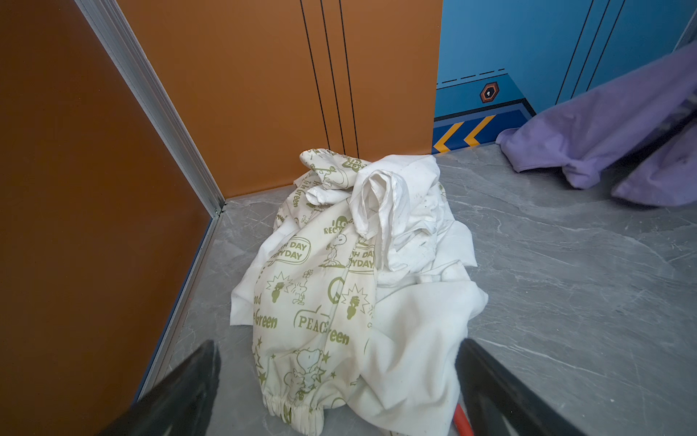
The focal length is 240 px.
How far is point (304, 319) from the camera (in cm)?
28.1
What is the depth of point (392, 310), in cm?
28.5
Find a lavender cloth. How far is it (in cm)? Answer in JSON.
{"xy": [591, 129], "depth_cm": 46.9}
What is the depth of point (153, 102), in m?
0.50
